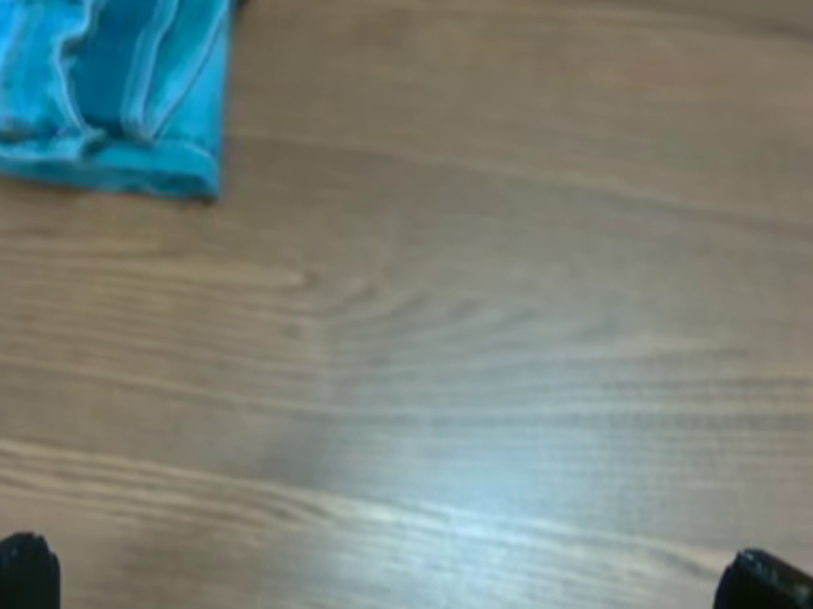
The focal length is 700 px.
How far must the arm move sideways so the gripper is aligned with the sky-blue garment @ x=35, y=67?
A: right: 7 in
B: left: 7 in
B: left: 7 in
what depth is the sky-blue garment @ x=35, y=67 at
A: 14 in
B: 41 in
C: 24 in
A: 14 in
